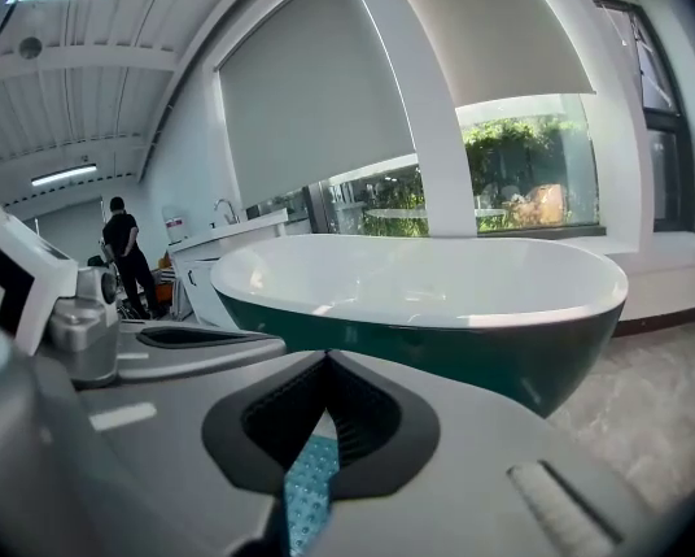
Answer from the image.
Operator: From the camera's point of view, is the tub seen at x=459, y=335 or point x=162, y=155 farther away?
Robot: point x=162, y=155
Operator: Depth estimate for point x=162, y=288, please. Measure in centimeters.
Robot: 208.5 cm
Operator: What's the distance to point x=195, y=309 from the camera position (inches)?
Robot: 55.3 in
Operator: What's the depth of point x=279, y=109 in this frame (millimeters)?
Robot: 1037 mm
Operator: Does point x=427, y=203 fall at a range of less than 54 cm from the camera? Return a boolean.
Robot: false
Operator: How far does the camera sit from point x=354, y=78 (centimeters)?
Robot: 77.4 cm
